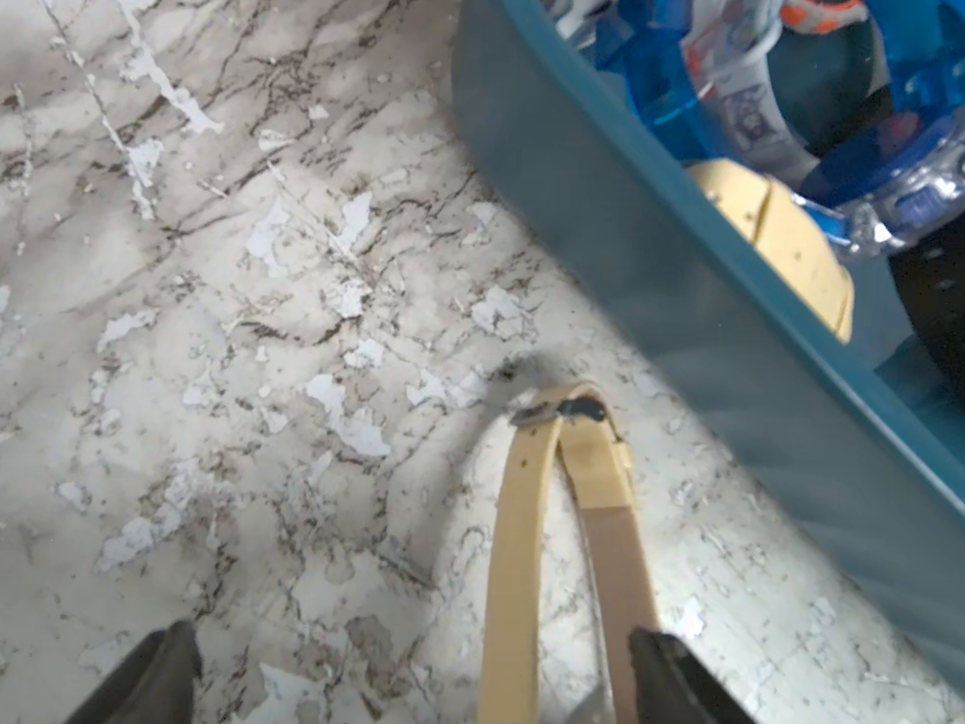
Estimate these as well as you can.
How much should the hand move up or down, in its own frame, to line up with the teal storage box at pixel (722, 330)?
Shift 3.3 cm up.
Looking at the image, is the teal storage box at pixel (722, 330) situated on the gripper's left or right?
Should be right.
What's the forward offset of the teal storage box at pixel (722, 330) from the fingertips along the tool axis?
The teal storage box at pixel (722, 330): 3.5 cm.
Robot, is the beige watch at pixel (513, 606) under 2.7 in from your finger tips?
Yes
